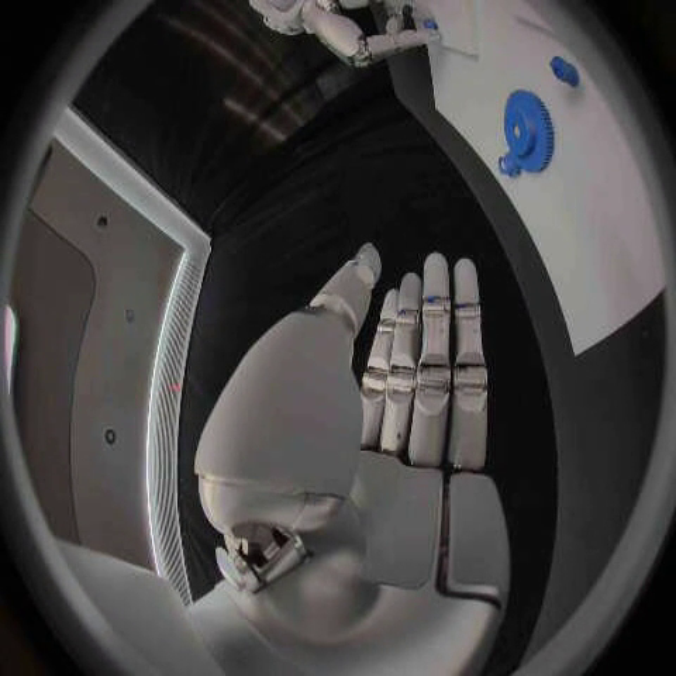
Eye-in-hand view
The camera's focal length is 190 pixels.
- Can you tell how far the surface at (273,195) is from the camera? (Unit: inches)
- 49.2 in
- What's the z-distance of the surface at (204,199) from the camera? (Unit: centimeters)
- 131.6 cm
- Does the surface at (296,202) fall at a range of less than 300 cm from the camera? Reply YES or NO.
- YES
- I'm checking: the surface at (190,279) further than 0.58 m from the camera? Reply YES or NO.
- YES
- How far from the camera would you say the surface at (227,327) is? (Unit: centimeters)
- 111.3 cm
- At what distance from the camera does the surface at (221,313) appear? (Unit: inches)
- 46.7 in
